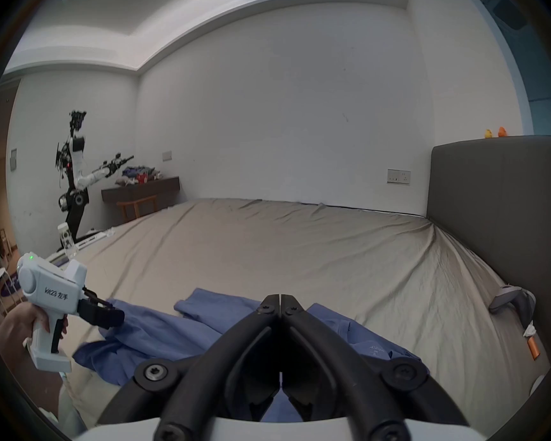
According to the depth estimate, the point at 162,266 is 519 mm from the camera.
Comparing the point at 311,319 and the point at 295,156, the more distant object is the point at 295,156.
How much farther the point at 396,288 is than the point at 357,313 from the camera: 52 mm.
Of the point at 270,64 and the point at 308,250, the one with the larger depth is the point at 270,64.
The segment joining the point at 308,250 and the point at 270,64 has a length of 1404 mm.
